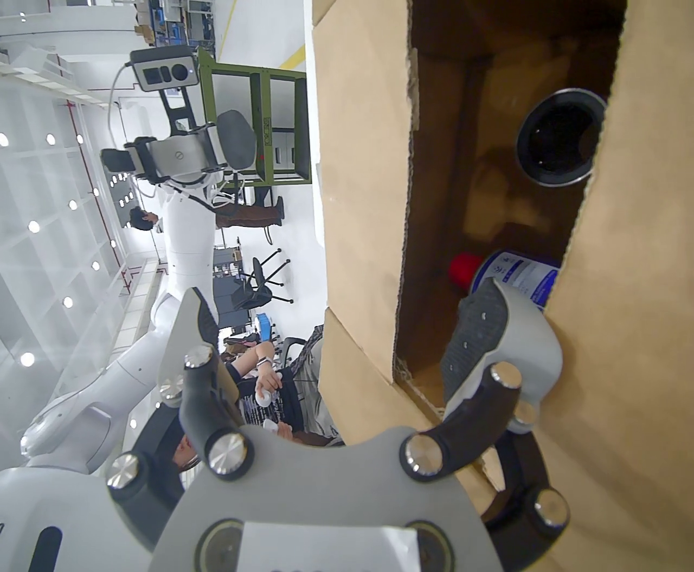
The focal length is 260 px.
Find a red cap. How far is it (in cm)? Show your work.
Pixel: (463, 268)
Edge pixels: (455, 283), (471, 252)
Apparent size = sqrt((471 - 455)^2 + (283 - 252)^2) = 35 px
Real size ≈ 3.3 cm
Distance from the camera = focal length * real size / apparent size = 260 * 3.3 / 35 = 24.5 cm
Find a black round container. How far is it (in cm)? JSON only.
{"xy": [561, 137], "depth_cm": 16.4}
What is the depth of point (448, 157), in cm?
24.7
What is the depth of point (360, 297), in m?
0.193
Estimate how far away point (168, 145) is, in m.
0.281
